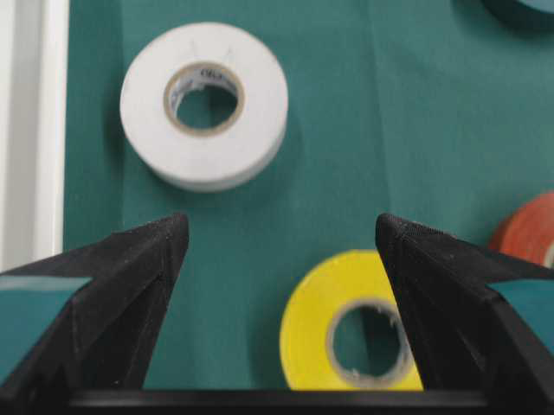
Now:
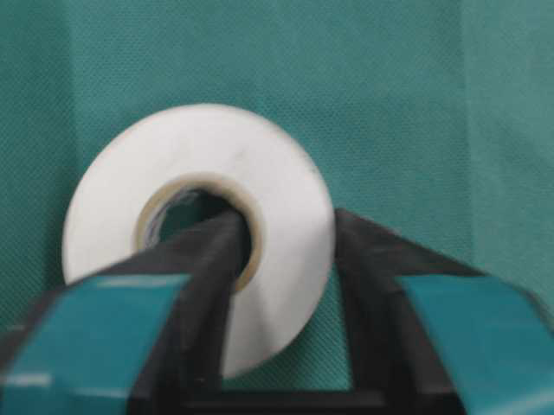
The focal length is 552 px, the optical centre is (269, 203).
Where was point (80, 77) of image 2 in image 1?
[127, 21]
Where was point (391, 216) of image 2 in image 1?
[327, 101]
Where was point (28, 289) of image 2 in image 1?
[91, 148]
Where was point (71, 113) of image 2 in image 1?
[121, 42]
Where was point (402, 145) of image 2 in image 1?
[332, 58]
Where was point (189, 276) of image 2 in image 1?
on the gripper
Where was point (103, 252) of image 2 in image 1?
[144, 106]
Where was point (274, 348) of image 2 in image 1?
[250, 158]
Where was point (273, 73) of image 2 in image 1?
[250, 17]
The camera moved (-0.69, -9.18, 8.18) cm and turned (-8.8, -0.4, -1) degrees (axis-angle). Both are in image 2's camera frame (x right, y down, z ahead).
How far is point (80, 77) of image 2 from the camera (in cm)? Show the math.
Same point in image 1: (127, 21)
Lens distortion: small
Corrected for the turn = (127, 21) rotated by (8.8, 0.4, 1) degrees = (126, -81)
Disparity in y = -81 - 77 = -158 px
Pixels from centre = -81 - 203 = -284 px
Depth = (focal length * move down - pixels from centre * move ahead) / disparity = (552 * (-9.18) - (-284) * 8.18) / (-158) = (-5067.36 - (-2323.12)) / (-158) = -2744.24 / (-158) = 17.4 cm
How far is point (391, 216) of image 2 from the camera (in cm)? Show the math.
Same point in image 1: (327, 101)
Lens distortion: small
Corrected for the turn = (327, 101) rotated by (8.8, 0.4, 1) degrees = (336, 11)
Disparity in y = 11 - 216 = -205 px
Pixels from centre = 11 - 203 = -192 px
Depth = (focal length * move down - pixels from centre * move ahead) / disparity = (552 * (-9.18) - (-192) * 8.18) / (-205) = (-5067.36 - (-1570.56)) / (-205) = -3496.8 / (-205) = 17.1 cm
